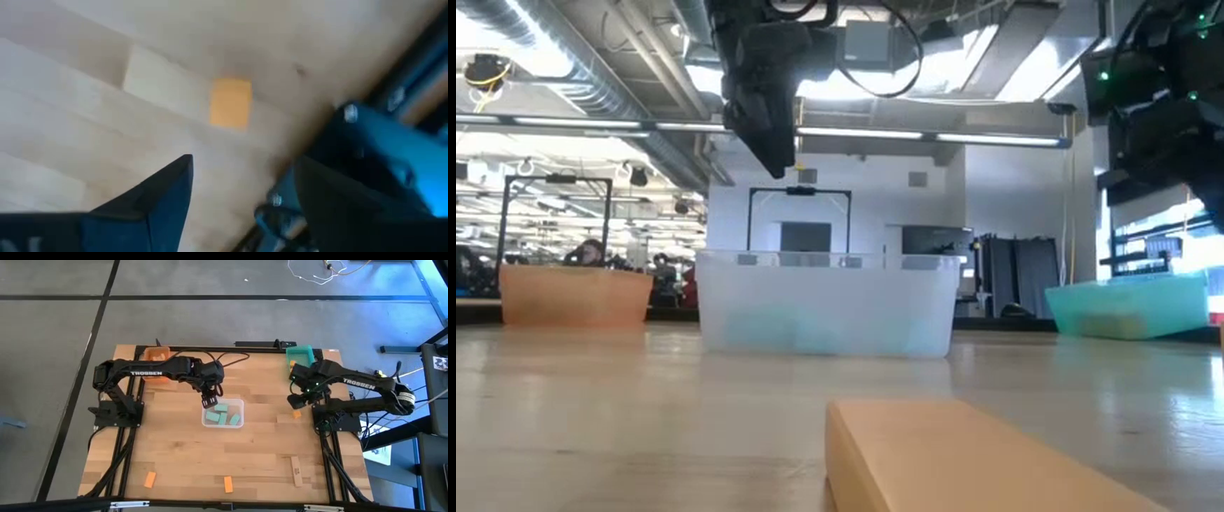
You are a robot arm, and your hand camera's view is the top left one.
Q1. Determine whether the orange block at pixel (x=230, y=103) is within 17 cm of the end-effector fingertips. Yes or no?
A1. Yes.

